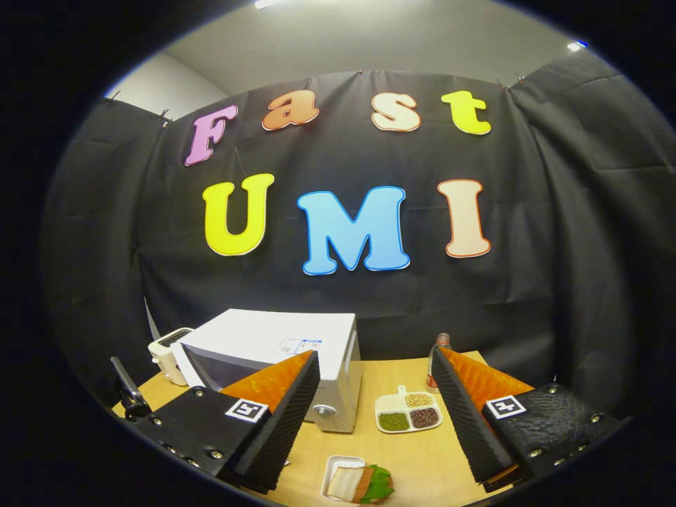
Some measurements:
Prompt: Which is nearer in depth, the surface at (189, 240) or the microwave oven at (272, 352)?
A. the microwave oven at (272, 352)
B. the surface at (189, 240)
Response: A. the microwave oven at (272, 352)

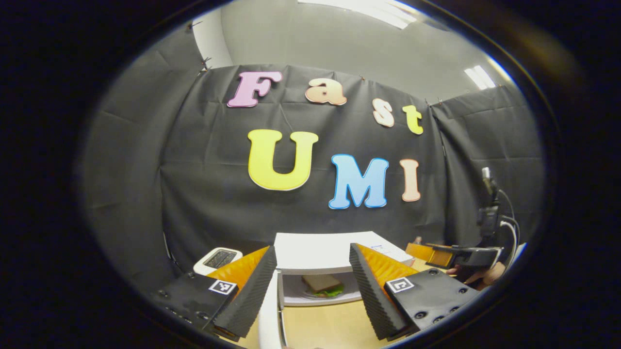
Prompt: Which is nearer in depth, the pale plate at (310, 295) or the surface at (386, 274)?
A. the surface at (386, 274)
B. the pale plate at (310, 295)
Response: A. the surface at (386, 274)

